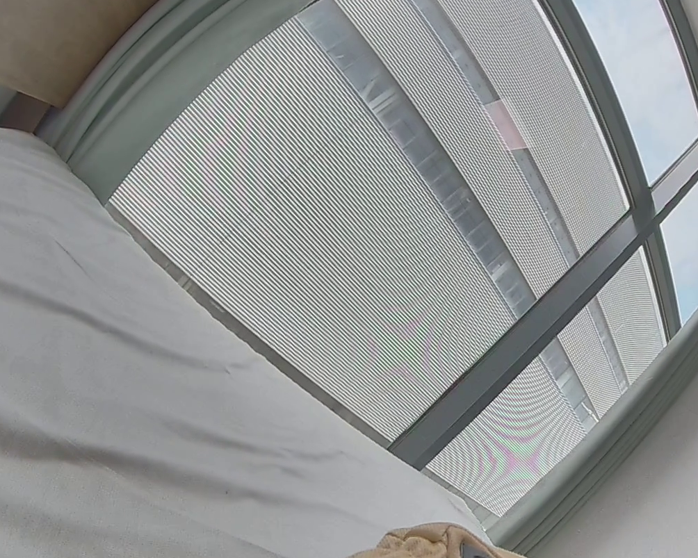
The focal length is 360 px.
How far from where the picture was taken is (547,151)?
129.1cm

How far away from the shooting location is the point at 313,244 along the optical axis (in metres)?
1.171

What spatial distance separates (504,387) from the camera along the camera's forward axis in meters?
1.298

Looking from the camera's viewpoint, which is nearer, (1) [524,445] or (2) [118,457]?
(2) [118,457]

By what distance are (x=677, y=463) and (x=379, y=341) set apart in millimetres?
1827

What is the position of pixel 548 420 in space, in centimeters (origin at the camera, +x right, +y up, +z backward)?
(94.6, -65.8, -145.2)

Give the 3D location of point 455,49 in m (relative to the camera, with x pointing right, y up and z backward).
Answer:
(0.318, 0.805, -1.139)

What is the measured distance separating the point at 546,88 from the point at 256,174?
1113 millimetres

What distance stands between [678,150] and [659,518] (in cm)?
207.3

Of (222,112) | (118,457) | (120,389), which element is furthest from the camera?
(222,112)

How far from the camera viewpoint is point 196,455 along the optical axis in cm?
44.9

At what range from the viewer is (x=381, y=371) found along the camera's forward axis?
132.2 cm

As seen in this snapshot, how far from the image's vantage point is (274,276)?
115.9 cm

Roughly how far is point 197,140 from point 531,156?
1142mm

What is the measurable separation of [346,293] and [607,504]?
72.75 inches

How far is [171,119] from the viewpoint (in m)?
0.908

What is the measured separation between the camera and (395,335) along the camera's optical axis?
1307 mm

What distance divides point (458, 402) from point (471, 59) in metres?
1.290

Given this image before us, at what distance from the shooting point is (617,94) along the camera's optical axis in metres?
1.306

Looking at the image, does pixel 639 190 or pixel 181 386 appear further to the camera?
pixel 639 190

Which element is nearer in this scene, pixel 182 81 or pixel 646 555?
pixel 182 81

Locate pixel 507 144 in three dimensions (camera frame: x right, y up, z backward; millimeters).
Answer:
(555, 524, -1249)

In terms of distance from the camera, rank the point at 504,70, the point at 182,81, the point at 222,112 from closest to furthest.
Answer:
the point at 182,81
the point at 222,112
the point at 504,70
